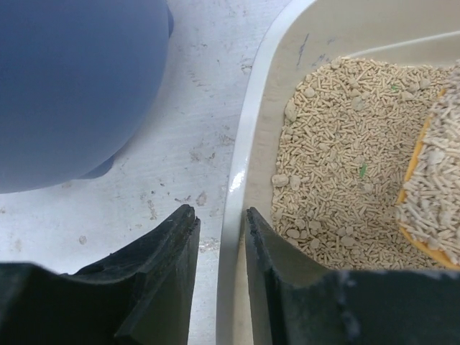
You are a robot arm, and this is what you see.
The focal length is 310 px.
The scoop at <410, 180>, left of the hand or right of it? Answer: right
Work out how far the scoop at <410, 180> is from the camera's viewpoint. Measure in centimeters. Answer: 13.6
